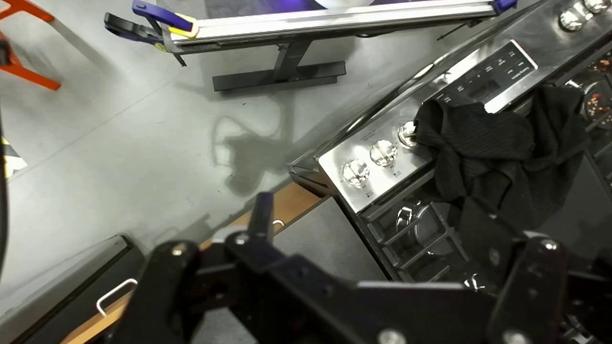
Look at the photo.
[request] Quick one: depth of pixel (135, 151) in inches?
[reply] 61.1 in
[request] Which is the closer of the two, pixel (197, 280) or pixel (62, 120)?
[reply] Pixel (197, 280)
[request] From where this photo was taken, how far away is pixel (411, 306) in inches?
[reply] 3.5 in
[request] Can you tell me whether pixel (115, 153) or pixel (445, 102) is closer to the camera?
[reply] Pixel (445, 102)
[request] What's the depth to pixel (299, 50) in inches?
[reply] 43.8 in
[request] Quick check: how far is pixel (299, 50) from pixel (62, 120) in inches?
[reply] 43.5 in
